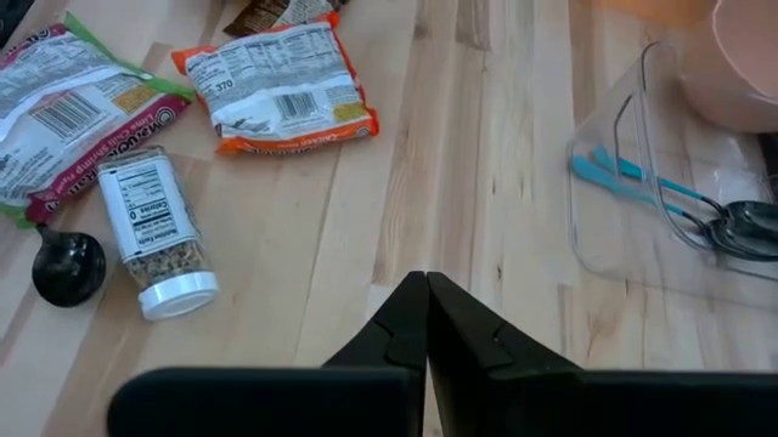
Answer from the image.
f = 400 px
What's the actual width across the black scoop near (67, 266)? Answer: 47 millimeters
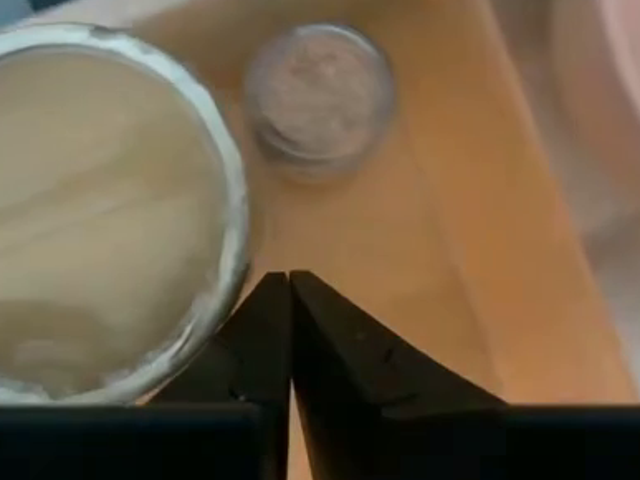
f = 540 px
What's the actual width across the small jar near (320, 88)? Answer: 36 millimeters
